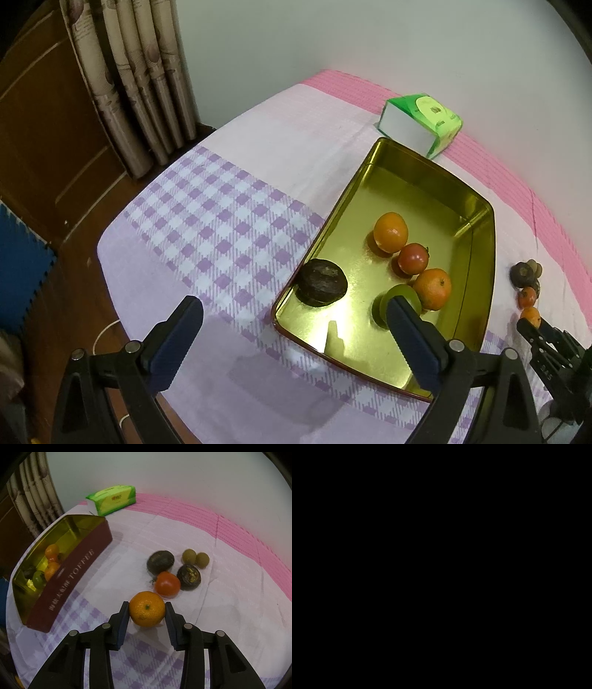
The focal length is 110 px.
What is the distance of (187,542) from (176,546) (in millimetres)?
28

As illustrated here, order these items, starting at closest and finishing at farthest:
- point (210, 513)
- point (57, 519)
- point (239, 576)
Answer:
point (239, 576)
point (210, 513)
point (57, 519)

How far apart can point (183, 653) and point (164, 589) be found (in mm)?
87

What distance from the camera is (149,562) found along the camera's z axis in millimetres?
157

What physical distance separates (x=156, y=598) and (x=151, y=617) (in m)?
0.020

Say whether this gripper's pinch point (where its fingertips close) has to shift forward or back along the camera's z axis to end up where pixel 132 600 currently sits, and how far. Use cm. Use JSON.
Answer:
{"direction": "back", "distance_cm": 1.8}

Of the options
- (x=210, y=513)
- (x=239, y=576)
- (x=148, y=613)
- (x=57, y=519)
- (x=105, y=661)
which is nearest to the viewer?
(x=105, y=661)

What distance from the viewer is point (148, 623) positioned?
10.1cm

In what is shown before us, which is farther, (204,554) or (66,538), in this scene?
(66,538)

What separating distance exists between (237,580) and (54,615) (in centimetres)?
32.1

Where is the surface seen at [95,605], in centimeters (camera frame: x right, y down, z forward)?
(-7.3, 4.2, 14.5)

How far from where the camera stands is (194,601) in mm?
144

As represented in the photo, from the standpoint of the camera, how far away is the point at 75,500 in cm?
57.8

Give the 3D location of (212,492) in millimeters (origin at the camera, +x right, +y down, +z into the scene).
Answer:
(202, -255, 229)

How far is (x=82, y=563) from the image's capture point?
0.161 meters

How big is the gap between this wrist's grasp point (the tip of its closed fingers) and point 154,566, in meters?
0.054

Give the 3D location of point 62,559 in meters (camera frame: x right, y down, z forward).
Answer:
(-0.183, -0.036, 0.195)

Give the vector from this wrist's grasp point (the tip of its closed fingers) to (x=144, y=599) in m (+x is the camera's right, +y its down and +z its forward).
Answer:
(-0.003, -0.014, -0.024)

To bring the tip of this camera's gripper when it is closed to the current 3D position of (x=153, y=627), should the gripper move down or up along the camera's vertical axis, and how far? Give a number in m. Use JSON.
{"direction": "down", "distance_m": 0.028}

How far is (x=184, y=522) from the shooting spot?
243 millimetres

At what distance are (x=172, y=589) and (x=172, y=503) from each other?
0.310m

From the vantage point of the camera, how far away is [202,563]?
0.161 m

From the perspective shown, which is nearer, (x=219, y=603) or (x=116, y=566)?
(x=219, y=603)

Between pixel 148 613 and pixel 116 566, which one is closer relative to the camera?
pixel 148 613

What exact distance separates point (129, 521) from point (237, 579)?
0.885 ft

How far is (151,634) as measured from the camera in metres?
0.124

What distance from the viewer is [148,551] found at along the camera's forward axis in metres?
0.192
